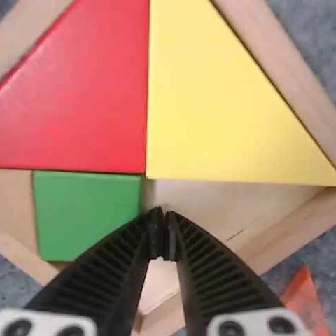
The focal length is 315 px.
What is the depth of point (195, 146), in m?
0.104
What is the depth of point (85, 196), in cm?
10.9
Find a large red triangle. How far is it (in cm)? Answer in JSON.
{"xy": [79, 97], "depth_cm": 9.8}
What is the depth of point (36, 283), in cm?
13.2
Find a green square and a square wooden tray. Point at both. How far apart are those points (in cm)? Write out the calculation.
Green square: at (84, 213), depth ≈ 11.1 cm
Square wooden tray: at (309, 105), depth ≈ 10.1 cm
Offset across the image ≈ 8.3 cm
Depth offset = 11.1 − 10.1 = 1.0 cm
Distance = √(offset across the image² + depth offset²) = √(8.3² + 1.0²) = 8.4 cm
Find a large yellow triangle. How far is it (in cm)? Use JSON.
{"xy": [218, 105], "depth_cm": 10.0}
